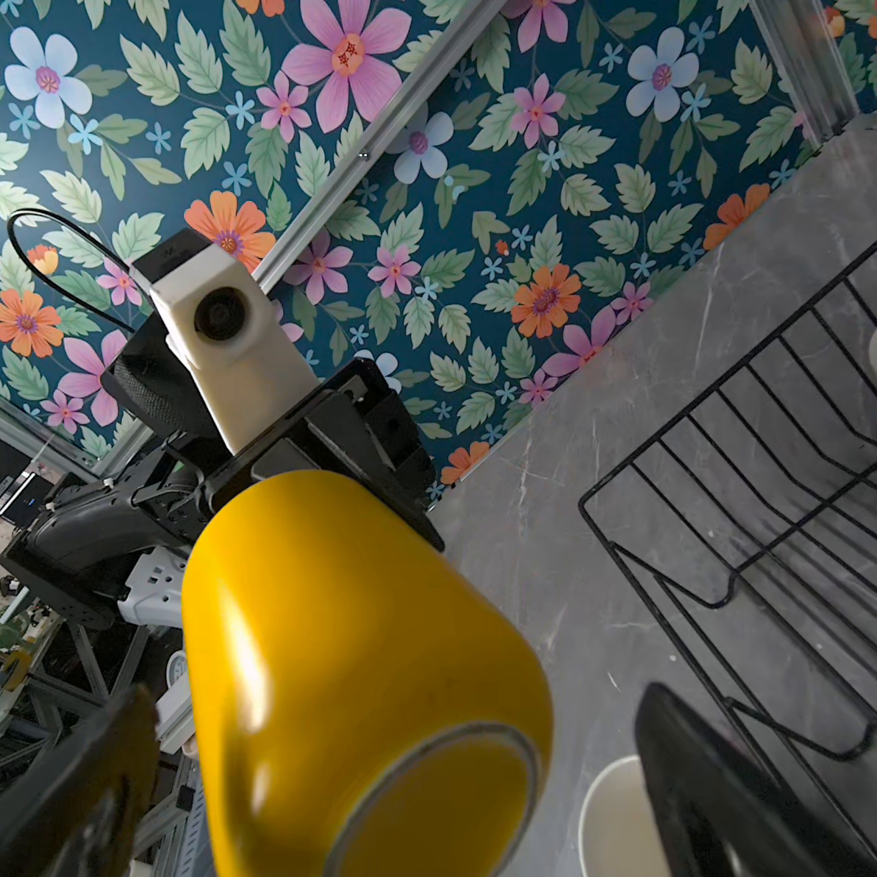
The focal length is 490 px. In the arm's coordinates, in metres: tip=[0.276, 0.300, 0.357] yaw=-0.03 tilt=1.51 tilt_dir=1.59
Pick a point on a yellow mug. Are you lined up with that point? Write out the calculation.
Yellow mug: at (341, 648)
Spot straight below the gripper: (507, 795)
Offset right in the picture ≈ 0.000 m
Offset up in the picture ≈ 0.007 m
Picture right, in the arm's axes = (cos(yaw), sin(yaw)) = (cos(-0.03), sin(-0.03)) = (1.000, -0.030)
Picture up, in the arm's axes = (-sin(yaw), cos(yaw)) = (0.030, 1.000)
Move = offset right × picture right + offset up × picture up = 0.000 × (1.000, -0.030) + 0.007 × (0.030, 1.000) = (0.000, 0.007) m
Goal = tip + move = (0.276, 0.300) + (0.000, 0.007) = (0.276, 0.307) m
Distance to move = √(0.000² + 0.007²) = 0.007 m
Lined up (within 0.02 m)? 0.007 < 0.02, so yes
